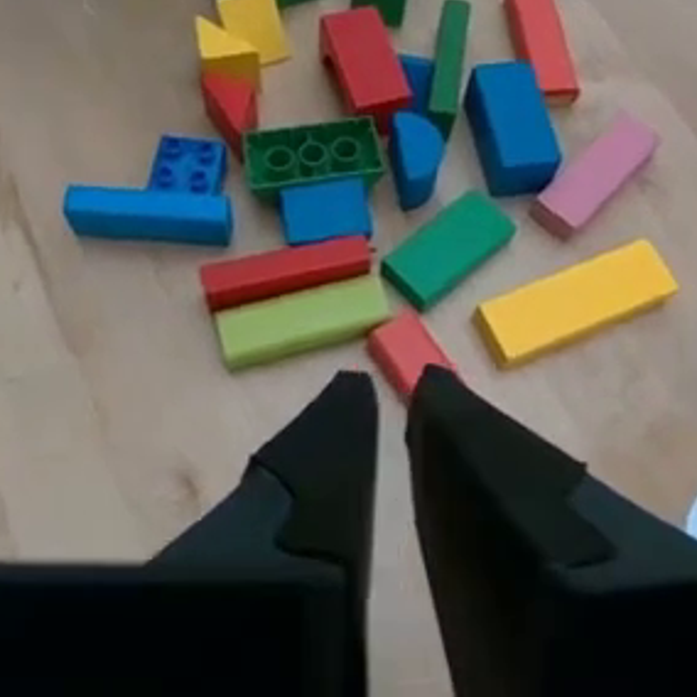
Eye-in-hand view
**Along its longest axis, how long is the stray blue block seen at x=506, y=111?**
approx. 2.6 inches

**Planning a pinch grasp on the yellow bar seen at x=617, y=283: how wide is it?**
approx. 1.1 inches

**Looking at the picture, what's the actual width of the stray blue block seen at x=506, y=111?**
approx. 1.4 inches

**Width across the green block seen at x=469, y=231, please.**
approx. 1.2 inches

